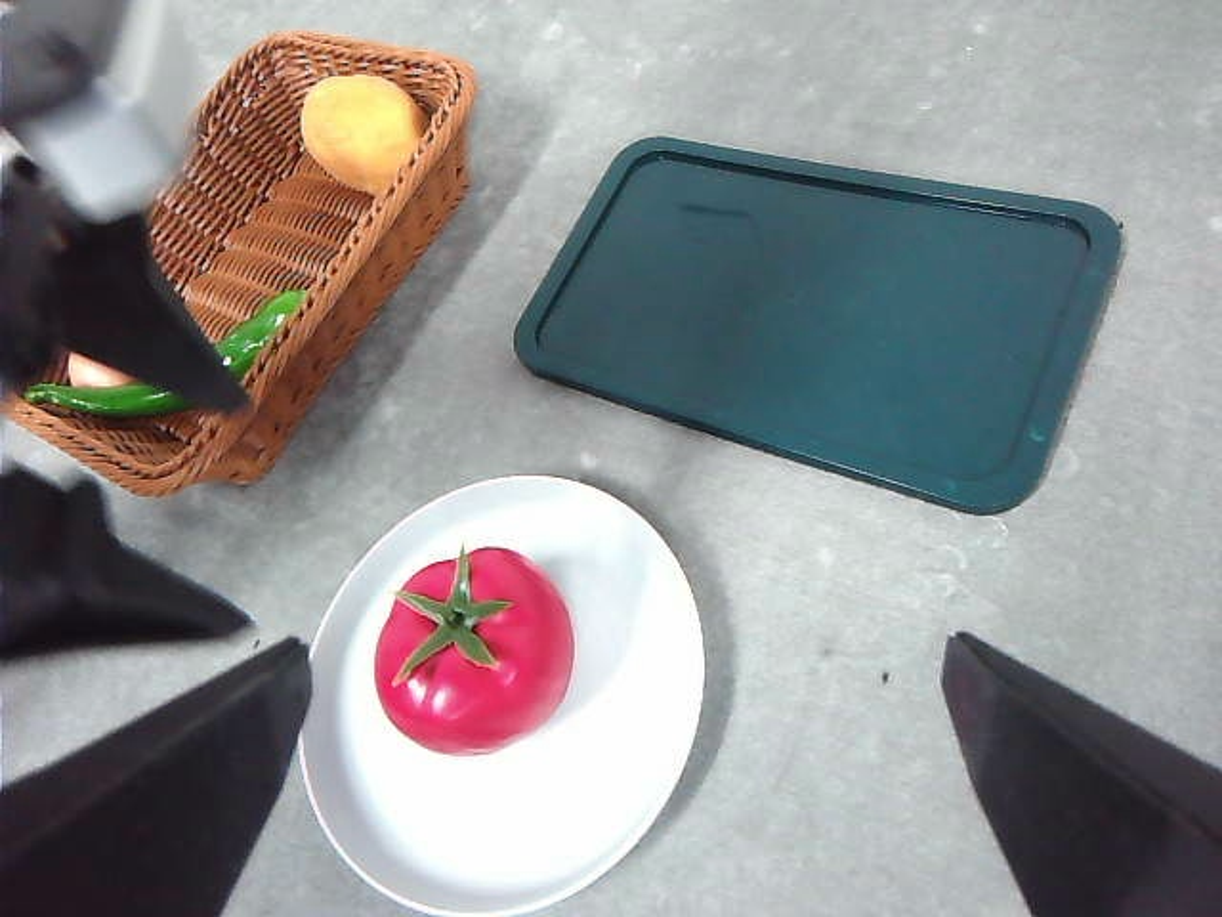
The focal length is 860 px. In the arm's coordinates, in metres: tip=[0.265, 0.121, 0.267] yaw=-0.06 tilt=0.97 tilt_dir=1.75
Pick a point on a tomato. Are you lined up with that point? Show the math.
Tomato: at (472, 660)
Going straight down, the gripper lands at: (835, 866)
Offset right in the image: about -0.117 m
Offset up in the image: about 0.064 m
Image right, in the arm's axes = (cos(yaw), sin(yaw)) = (cos(-0.06), sin(-0.06)) = (0.998, -0.060)
Image up, in the arm's axes = (-sin(yaw), cos(yaw)) = (0.060, 0.998)
Move = offset right * image right + offset up * image up = -0.117 * (0.998, -0.060) + 0.064 * (0.060, 0.998) = (-0.113, 0.071) m
Goal = tip + move = (0.265, 0.121) + (-0.113, 0.071) = (0.152, 0.192) m
Distance to move = sqrt((-0.113)^2 + 0.071^2) = 0.133 m
Lined up (within 0.02 m)? 0.133 >= 0.02, so no
